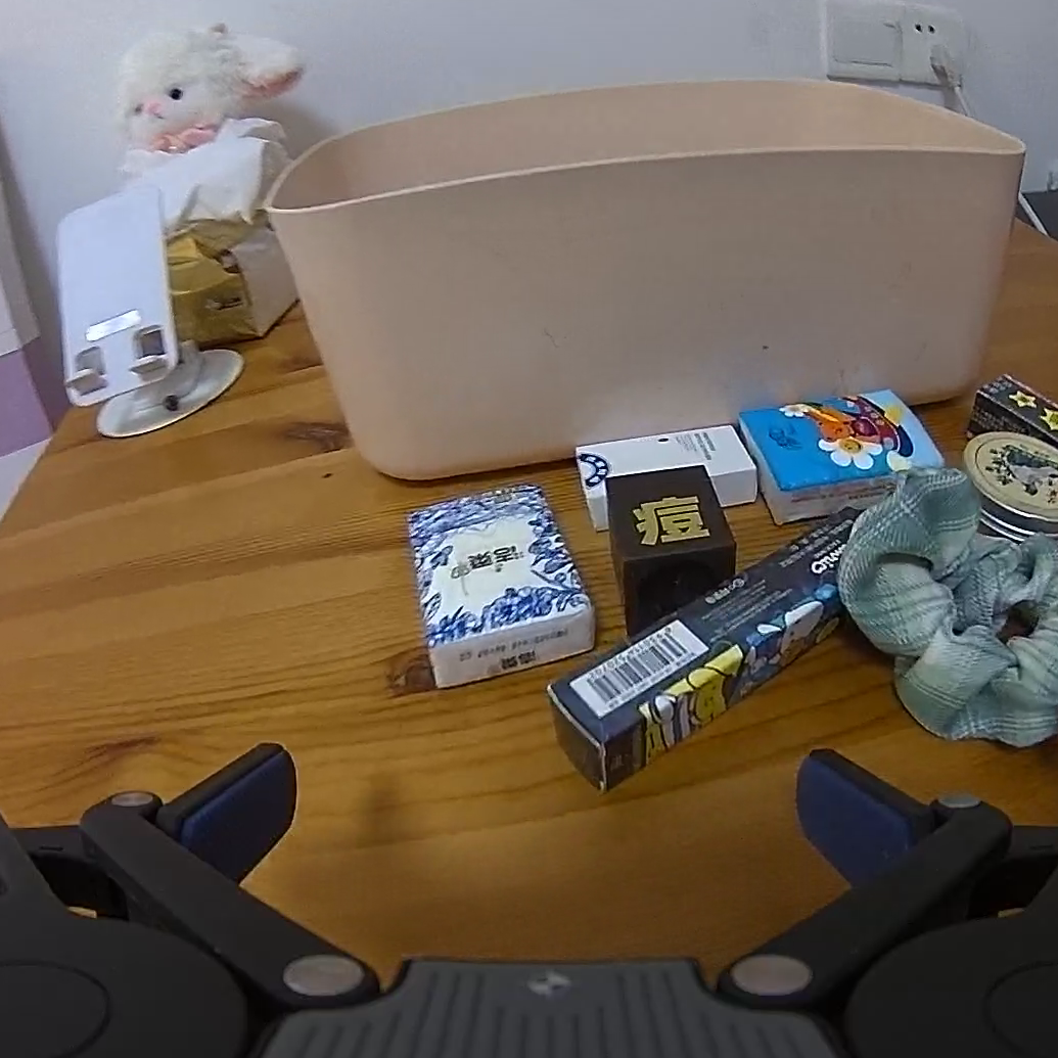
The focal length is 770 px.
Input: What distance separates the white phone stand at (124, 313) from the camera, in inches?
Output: 13.4 inches
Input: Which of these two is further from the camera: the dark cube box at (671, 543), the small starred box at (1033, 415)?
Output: The small starred box
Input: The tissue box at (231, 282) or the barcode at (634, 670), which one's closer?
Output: The barcode
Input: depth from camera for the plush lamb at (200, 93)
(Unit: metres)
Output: 0.447 metres
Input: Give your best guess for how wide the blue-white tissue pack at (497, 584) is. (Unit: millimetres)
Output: 47 millimetres
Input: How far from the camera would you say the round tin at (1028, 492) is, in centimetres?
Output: 22.1 centimetres
